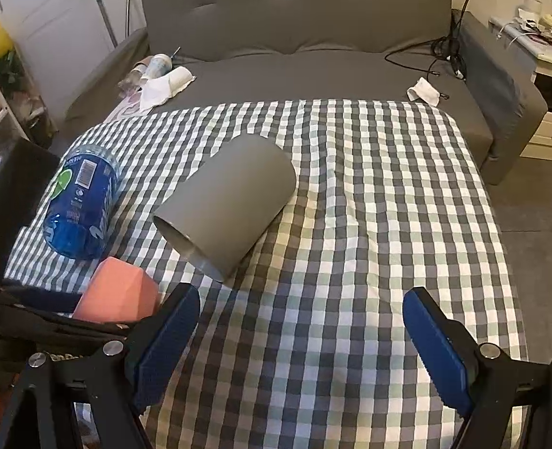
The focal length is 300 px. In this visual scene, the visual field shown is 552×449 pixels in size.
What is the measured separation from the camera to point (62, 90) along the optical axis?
135.6 centimetres

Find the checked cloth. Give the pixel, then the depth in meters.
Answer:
(375, 245), 0.223 meters

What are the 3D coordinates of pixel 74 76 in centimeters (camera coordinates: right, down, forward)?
(-119.3, -81.7, 126.5)

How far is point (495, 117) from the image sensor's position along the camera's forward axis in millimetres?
570

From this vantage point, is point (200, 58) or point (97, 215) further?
point (200, 58)

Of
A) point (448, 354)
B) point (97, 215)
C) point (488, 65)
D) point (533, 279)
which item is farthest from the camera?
point (533, 279)

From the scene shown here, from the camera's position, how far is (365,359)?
175 mm

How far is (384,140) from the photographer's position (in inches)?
11.60

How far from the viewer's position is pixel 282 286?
0.713ft

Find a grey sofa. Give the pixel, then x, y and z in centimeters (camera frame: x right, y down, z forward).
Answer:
(303, 19), at (7.8, -69.5, 83.3)

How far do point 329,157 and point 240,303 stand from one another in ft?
0.523

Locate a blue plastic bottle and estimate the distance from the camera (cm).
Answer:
[79, 204], 22.9 cm

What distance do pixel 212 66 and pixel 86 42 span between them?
857 mm

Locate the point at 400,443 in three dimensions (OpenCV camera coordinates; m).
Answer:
(0.073, 0.139, 0.136)

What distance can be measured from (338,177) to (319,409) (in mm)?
192

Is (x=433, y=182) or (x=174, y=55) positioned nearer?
(x=433, y=182)

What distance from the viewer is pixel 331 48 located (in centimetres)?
89.6

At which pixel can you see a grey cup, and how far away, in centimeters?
(226, 204), 19.2 centimeters

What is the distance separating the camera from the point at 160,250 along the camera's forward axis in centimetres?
25.4

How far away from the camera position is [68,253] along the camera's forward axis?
246 millimetres

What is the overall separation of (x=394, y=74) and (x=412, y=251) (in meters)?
0.738
